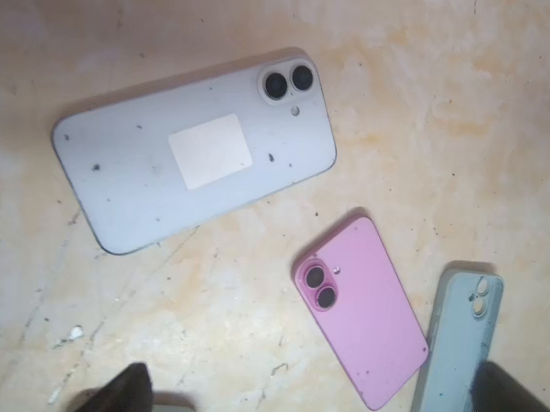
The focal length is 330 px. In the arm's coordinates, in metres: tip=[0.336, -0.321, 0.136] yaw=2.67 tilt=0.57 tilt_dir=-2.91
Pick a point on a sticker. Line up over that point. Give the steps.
Sticker: pixel (210, 150)
Where the gripper would land: (219, 262)
Offset right in the picture ≈ -0.005 m
Offset up in the picture ≈ 0.063 m
Picture right, in the arm's axes = (cos(yaw), sin(yaw)) = (cos(2.67), sin(2.67)) = (-0.891, 0.454)
Picture up, in the arm's axes = (-sin(yaw), cos(yaw)) = (-0.454, -0.891)
Move = offset right × picture right + offset up × picture up = -0.005 × (-0.891, 0.454) + 0.063 × (-0.454, -0.891) = (-0.024, -0.058) m
New position = tip + move = (0.336, -0.321) + (-0.024, -0.058) = (0.312, -0.379) m
Length of the move = √((-0.024)² + (-0.058)²) = 0.063 m
Lined up to begin with (within 0.02 m)? 0.063 ≥ 0.02, so no
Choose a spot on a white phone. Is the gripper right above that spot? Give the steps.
White phone: pixel (118, 169)
Where the gripper would land: (219, 262)
Offset right in the picture ≈ -0.051 m
Offset up in the picture ≈ 0.055 m
Picture right, in the arm's axes = (cos(yaw), sin(yaw)) = (cos(2.67), sin(2.67)) = (-0.891, 0.454)
Picture up, in the arm's axes = (-sin(yaw), cos(yaw)) = (-0.454, -0.891)
Move = offset right × picture right + offset up × picture up = -0.051 × (-0.891, 0.454) + 0.055 × (-0.454, -0.891) = (0.020, -0.072) m
New position = tip + move = (0.336, -0.321) + (0.020, -0.072) = (0.356, -0.393) m
Length of the move = √(0.020² + (-0.072)²) = 0.075 m
Lined up (within 0.02 m)? 0.075 ≥ 0.02, so no
